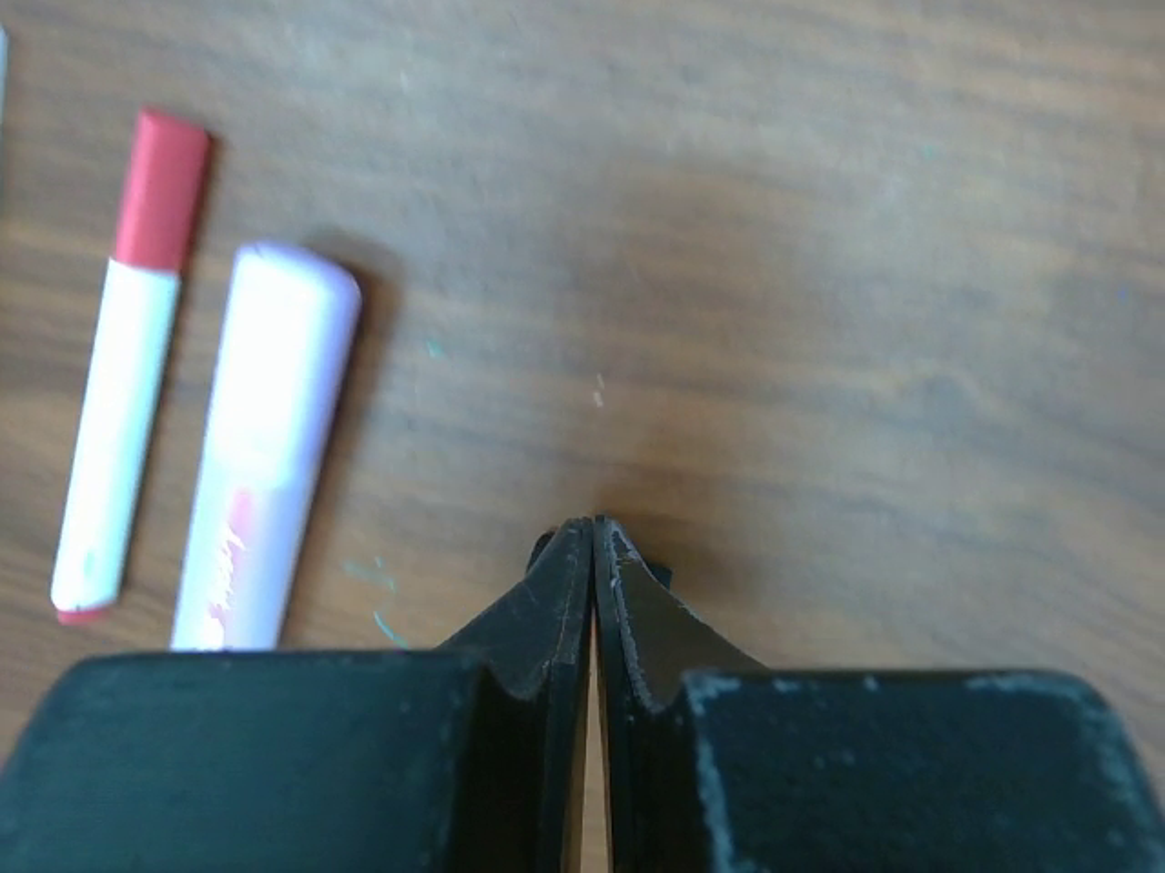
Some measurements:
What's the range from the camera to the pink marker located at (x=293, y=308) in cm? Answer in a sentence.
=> The pink marker located at (x=293, y=308) is at a depth of 13.3 centimetres.
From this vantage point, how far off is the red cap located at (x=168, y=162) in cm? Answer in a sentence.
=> Looking through the camera, the red cap located at (x=168, y=162) is about 13.8 centimetres away.
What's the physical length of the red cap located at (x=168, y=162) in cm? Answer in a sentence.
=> Lengthwise, the red cap located at (x=168, y=162) comes in at around 3.0 centimetres.
